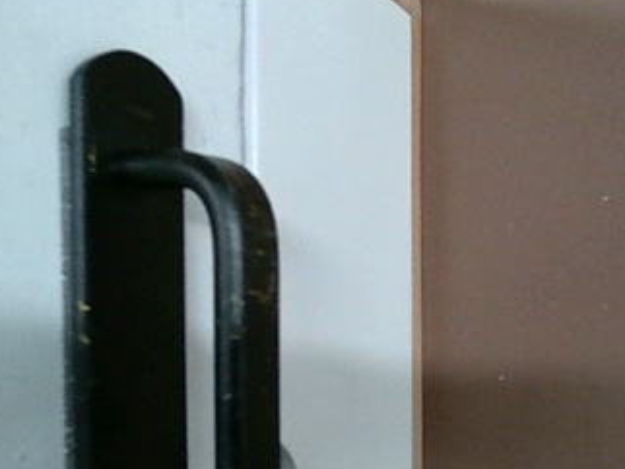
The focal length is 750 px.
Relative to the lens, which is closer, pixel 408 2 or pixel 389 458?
pixel 389 458

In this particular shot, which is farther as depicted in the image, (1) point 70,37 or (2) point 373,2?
(2) point 373,2

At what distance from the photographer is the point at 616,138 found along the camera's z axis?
25.9cm

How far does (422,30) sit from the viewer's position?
11.83 inches

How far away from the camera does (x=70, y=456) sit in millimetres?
146

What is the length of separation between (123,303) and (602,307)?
0.18m

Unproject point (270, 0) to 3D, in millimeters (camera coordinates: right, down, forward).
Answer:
(-10, -62, 209)

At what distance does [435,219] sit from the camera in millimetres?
293

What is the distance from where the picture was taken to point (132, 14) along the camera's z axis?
6.52 inches

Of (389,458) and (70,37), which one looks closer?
(70,37)

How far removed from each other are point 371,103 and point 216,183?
12.7 cm

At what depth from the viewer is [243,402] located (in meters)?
0.14

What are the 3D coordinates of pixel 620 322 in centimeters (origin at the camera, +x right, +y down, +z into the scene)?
(10.9, 3.1, 25.4)

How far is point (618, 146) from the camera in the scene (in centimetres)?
25.8

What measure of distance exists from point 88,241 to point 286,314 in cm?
7.4

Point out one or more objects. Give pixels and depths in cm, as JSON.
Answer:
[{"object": "drawer", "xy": [328, 305], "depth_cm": 23.1}]

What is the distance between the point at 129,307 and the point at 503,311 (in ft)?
0.54

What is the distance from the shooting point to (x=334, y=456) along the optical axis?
231 millimetres
